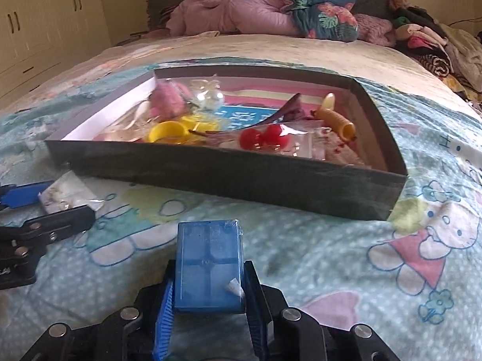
the blue case compared to the bagged earring card, nearer ... the blue case
width (the blue case) ... 0.03 metres
